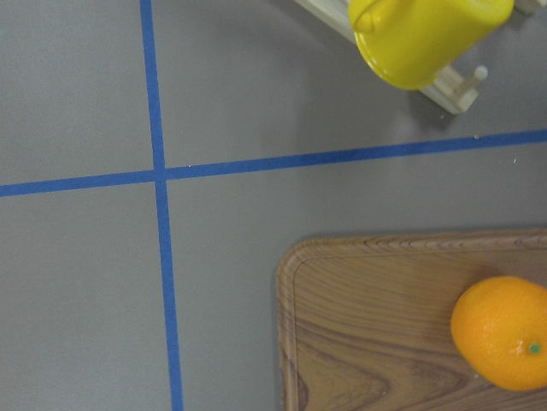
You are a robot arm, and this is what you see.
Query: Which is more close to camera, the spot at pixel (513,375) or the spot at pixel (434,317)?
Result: The spot at pixel (513,375)
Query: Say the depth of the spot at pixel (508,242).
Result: 307 mm
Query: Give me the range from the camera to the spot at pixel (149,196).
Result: 343 mm
